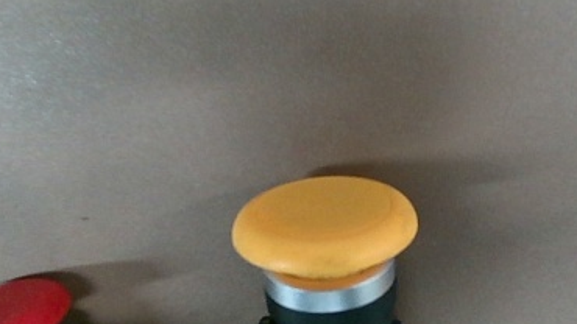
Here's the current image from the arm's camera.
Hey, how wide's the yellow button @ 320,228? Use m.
Maybe 0.040 m.
